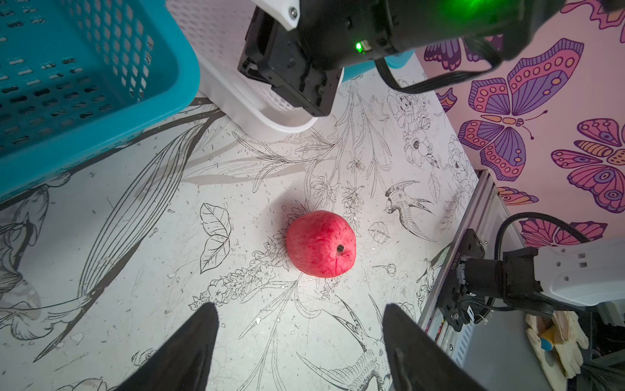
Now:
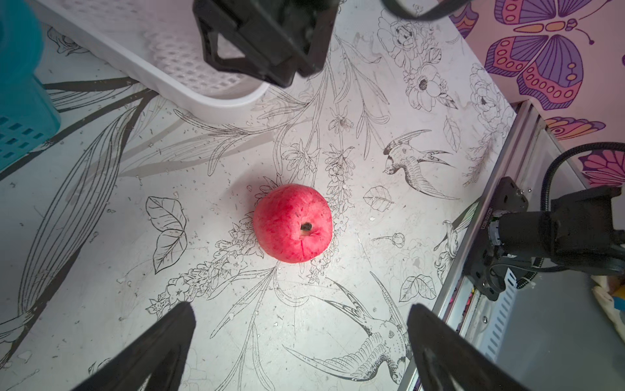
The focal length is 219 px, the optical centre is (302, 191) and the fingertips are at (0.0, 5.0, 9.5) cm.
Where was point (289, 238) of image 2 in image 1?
[328, 255]
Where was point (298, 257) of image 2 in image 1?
[332, 272]
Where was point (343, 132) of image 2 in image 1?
[357, 173]
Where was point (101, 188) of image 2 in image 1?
[165, 189]
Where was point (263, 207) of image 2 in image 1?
[306, 226]
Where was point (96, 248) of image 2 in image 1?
[154, 243]
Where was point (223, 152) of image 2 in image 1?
[266, 174]
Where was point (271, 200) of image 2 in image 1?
[313, 222]
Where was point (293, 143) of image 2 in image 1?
[320, 176]
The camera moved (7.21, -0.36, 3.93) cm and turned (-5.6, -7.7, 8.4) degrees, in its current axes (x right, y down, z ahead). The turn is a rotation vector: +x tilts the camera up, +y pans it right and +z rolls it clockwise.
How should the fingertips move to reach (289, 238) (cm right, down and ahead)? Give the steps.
In image 1: (328, 255)
Lens distortion: small
Corrected for the turn = (328, 255) rotated by (5.6, 7.7, -8.4) degrees = (365, 227)
Shift in x = 365 - 289 = 76 px
Pixels from centre = 365 - 302 = 63 px
Depth = (focal length · move right - pixels from centre · move ahead) / shift = (219 · 7.21 - 63 · 3.93) / 76 = (1578.99 - 247.59) / 76 = 1331.4 / 76 = 17.5 cm
Right of the camera ≈ -1.0 cm
Down from the camera ≈ 3.5 cm
From the fingertips = (right, down, depth) - fingertips = (-1.0, 3.5, 17.5) - (0.0, 5.0, 9.5) = (-1.0, -1.5, 8.0) cm
Would closing now pinch that exact spot? no
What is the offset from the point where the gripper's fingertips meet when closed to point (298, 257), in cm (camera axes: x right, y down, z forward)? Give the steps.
In image 1: (332, 272)
Lens distortion: small
Corrected for the turn = (332, 272) rotated by (5.6, 7.7, -8.4) degrees = (371, 243)
Shift in x = 371 - 298 = 73 px
Pixels from centre = 371 - 302 = 69 px
Depth = (focal length · move right - pixels from centre · move ahead) / shift = (219 · 7.21 - 69 · 3.93) / 73 = (1578.99 - 271.17) / 73 = 1307.82 / 73 = 17.9 cm
Right of the camera ≈ -0.3 cm
Down from the camera ≈ 5.0 cm
From the fingertips = (right, down, depth) - fingertips = (-0.3, 5.0, 17.9) - (0.0, 5.0, 9.5) = (-0.3, 0.0, 8.4) cm
Would closing now pinch that exact spot? no
